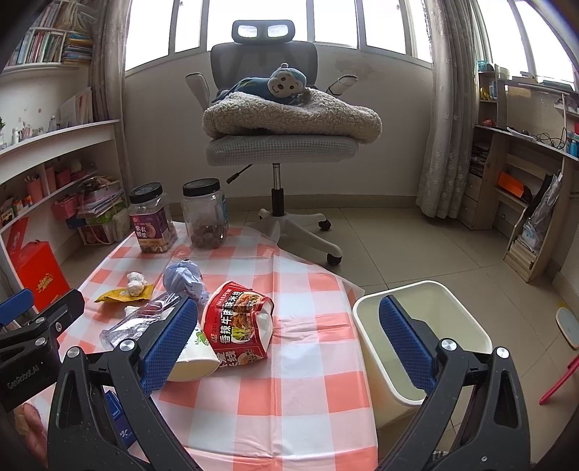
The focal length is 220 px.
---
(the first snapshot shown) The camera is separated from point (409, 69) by 39.5 in.
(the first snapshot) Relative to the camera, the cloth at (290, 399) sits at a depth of 8.8 in.
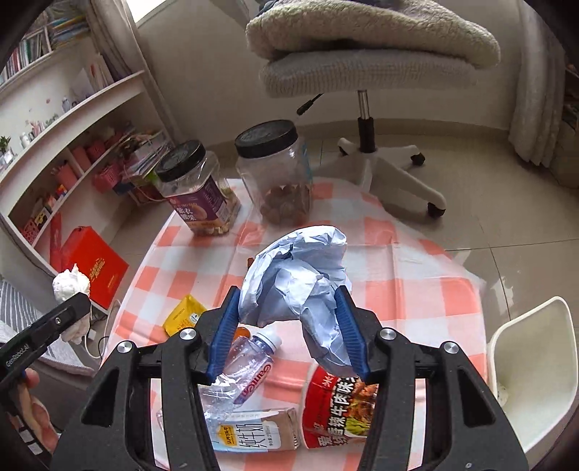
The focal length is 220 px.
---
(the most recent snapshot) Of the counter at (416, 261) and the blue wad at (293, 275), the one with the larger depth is the counter.
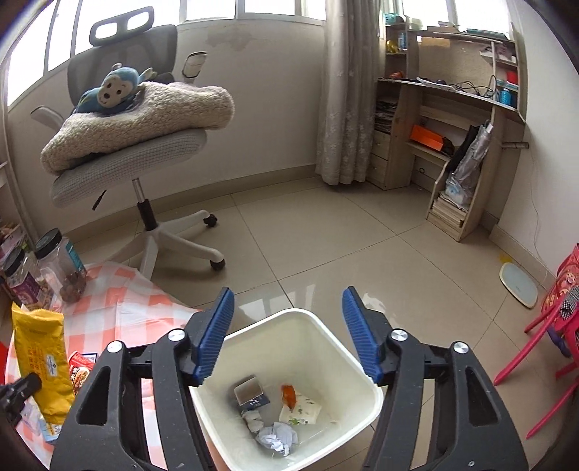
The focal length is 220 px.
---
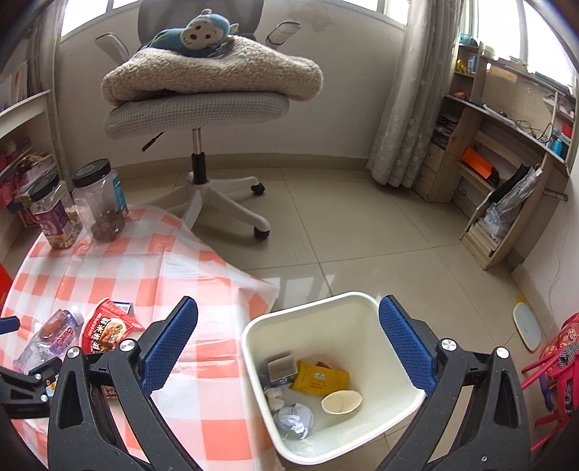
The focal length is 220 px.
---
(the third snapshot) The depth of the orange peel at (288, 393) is 16.2 in.
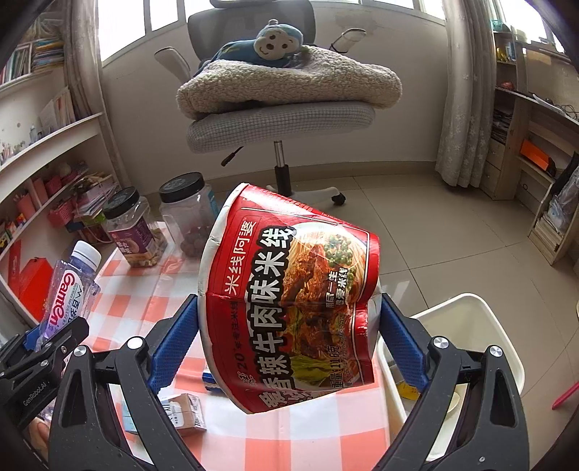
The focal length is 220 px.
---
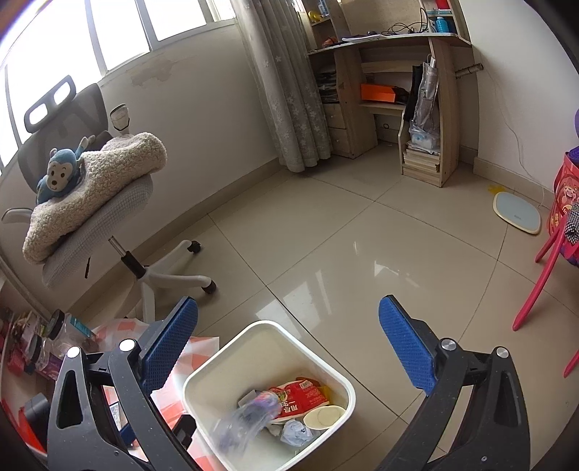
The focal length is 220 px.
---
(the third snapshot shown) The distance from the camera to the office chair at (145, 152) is 15.7 in.
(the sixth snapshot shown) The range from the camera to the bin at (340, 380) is 9.8 in.
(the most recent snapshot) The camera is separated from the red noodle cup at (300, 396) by 14.7 in.
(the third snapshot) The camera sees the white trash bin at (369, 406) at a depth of 9.0 in.
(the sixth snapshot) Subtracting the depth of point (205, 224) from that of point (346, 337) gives -26.1 in.
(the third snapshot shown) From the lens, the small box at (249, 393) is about 14.1 in away.
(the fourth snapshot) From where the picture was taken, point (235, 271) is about 15.8 in away.
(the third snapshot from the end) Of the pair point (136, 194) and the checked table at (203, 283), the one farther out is point (136, 194).
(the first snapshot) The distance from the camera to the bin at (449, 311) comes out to 13.7 in.
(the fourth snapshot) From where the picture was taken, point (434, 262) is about 32.6 in away.
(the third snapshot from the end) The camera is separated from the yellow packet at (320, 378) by 17.2 in.
